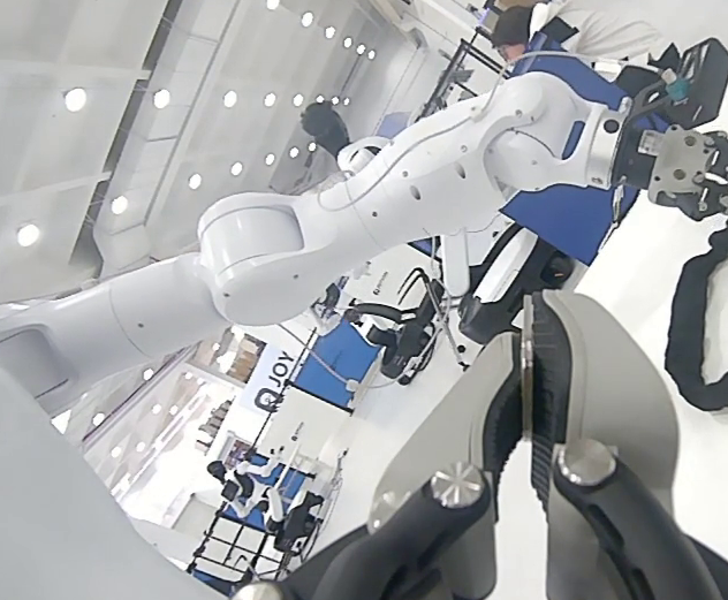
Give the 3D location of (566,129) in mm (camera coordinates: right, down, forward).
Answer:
(192, -163, 501)

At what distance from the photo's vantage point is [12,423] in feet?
1.562

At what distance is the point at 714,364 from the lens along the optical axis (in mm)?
424

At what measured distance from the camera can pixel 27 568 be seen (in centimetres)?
41.9

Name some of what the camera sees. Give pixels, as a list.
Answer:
- thin metal key (525, 372)

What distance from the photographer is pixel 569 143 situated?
1.696ft

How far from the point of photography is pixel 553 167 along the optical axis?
509 millimetres

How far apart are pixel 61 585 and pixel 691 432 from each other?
497 mm

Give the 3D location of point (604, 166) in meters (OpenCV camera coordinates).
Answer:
(0.226, -0.128, 0.489)

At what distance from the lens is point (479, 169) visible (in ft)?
1.734

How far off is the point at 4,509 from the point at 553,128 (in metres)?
0.531

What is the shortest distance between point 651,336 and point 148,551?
0.531 m

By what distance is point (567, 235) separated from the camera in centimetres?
146.5

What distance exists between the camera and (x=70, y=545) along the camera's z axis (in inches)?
17.91
